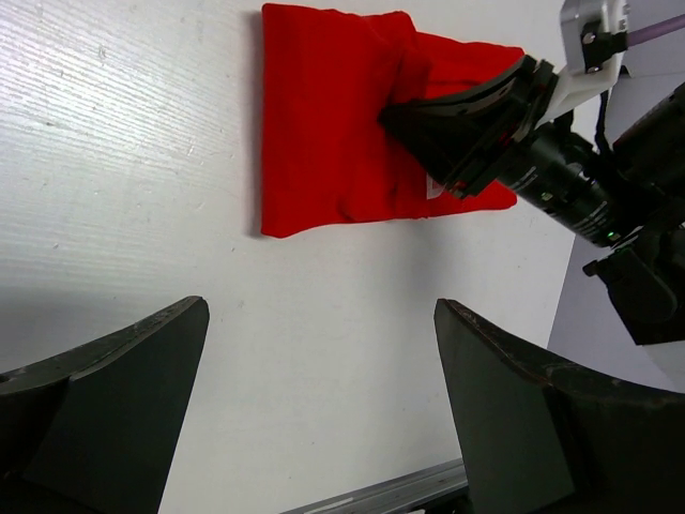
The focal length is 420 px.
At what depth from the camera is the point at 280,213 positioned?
0.309 metres

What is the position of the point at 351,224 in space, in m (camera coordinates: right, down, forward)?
(0.016, -0.035, 0.396)

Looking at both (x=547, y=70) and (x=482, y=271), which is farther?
(x=482, y=271)

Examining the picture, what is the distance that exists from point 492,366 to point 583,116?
76.0 cm

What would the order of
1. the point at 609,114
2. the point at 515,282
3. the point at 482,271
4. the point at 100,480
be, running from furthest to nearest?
the point at 609,114 > the point at 515,282 > the point at 482,271 > the point at 100,480

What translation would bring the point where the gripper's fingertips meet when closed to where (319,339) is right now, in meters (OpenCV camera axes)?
(-0.009, 0.058, 0.248)

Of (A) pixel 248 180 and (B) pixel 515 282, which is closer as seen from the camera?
(A) pixel 248 180

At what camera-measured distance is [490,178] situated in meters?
0.315

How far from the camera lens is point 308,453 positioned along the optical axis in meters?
0.416

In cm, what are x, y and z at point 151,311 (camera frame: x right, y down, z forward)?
(-12.7, 3.5, 29.0)

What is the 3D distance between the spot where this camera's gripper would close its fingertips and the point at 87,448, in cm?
8.3

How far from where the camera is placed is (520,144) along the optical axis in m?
0.281

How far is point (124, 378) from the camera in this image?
0.310 ft

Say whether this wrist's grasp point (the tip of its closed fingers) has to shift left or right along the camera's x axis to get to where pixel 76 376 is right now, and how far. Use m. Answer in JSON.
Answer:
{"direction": "left", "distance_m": 0.044}

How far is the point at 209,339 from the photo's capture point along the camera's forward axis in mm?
323

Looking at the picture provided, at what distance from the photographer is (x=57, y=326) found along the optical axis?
0.255 metres

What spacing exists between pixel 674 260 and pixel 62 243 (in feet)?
1.267

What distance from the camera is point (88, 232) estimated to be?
0.841 feet

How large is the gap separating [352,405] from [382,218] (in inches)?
7.88

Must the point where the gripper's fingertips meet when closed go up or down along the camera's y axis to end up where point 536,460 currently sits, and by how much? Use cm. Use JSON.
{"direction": "down", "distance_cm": 1.9}

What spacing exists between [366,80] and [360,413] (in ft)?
1.091

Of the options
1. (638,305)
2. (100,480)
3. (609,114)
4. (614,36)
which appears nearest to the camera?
(100,480)

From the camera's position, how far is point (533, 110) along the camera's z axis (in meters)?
0.274

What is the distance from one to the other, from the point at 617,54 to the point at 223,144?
0.824 feet

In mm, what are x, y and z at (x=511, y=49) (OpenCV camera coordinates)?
(210, -252, 496)

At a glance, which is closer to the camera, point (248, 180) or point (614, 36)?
point (614, 36)

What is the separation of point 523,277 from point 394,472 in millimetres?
351
